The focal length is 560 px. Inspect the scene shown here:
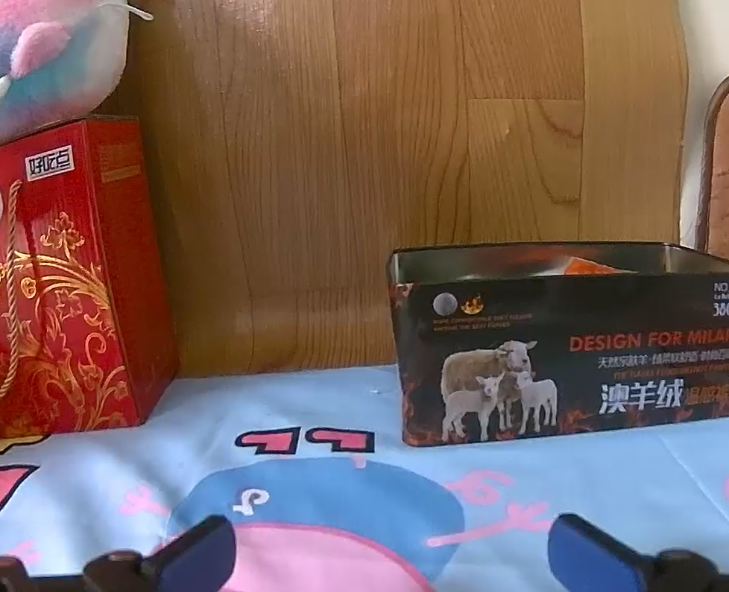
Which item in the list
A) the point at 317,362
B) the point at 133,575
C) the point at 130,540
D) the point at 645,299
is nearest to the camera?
the point at 133,575

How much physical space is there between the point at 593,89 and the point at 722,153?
12.6 centimetres

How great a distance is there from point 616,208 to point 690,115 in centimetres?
10.8

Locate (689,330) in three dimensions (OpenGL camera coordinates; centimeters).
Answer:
(16.4, -1.2, -24.8)

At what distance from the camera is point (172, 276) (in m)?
0.415

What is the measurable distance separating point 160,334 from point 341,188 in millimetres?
167

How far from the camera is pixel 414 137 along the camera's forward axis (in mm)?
388

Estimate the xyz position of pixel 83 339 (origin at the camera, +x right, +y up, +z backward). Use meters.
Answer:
(-0.174, -0.021, -0.312)

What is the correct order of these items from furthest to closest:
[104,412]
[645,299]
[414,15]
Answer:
1. [414,15]
2. [104,412]
3. [645,299]

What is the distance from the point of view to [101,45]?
0.968 ft

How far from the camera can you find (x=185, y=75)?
37.8 cm

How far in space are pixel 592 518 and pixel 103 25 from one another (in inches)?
14.93

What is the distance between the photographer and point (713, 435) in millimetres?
239

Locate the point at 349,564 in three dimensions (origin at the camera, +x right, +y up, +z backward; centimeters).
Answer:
(-0.6, -9.7, -18.6)

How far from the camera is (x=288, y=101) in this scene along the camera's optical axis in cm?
38.3

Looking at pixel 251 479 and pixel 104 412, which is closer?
pixel 251 479

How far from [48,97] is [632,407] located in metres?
0.371

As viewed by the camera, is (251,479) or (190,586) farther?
(251,479)

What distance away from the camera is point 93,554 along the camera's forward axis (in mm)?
195

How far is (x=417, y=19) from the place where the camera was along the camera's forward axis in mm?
360

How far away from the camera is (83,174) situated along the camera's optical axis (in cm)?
28.8

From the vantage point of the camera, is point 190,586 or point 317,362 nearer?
point 190,586

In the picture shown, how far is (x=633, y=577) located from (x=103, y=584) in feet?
0.316
